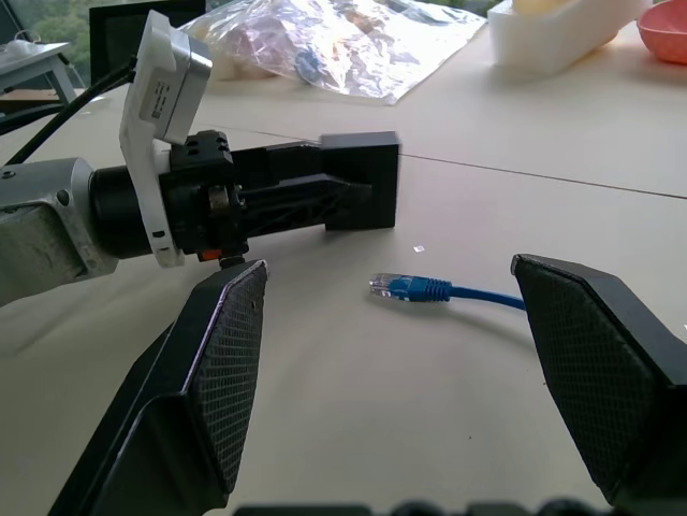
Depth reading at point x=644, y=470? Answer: 6.3 centimetres
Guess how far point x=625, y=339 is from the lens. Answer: 6.5 centimetres
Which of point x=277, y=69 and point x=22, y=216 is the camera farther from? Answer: point x=277, y=69
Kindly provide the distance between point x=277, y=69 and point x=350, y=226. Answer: 34.0 centimetres
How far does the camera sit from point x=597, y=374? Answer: 7.0 centimetres
